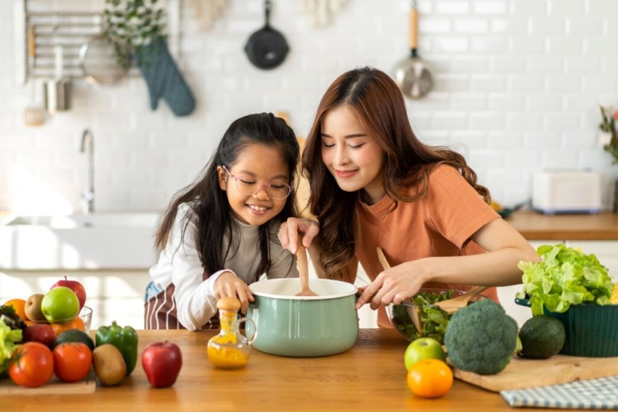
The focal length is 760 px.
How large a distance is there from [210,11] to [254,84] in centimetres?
43

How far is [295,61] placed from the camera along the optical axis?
395 centimetres

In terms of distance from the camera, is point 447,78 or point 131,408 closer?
point 131,408

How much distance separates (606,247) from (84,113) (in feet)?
8.65

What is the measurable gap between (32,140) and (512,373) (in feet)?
10.3

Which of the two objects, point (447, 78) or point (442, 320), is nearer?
point (442, 320)

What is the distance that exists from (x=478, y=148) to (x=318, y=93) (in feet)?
2.95

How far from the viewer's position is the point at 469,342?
1.43 m

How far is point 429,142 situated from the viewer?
4.03 m

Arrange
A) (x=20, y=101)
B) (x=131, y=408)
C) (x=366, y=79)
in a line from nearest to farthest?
(x=131, y=408), (x=366, y=79), (x=20, y=101)

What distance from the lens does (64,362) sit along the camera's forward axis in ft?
4.63

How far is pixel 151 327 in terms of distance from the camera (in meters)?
2.20

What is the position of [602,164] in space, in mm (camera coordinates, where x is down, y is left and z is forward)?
(-221, -1580, 4098)

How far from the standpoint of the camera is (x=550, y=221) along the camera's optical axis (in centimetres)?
365

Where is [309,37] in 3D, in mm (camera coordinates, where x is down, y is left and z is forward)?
(-875, -2, 3934)

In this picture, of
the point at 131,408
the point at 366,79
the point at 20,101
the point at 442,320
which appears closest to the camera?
the point at 131,408

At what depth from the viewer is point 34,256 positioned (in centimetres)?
323

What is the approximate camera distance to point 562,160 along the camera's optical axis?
13.4ft

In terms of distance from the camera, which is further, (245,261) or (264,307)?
(245,261)

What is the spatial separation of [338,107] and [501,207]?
2167mm

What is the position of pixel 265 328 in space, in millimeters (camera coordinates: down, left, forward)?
(263, 94, 1630)

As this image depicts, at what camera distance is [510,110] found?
4031 millimetres

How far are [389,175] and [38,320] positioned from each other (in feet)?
3.15
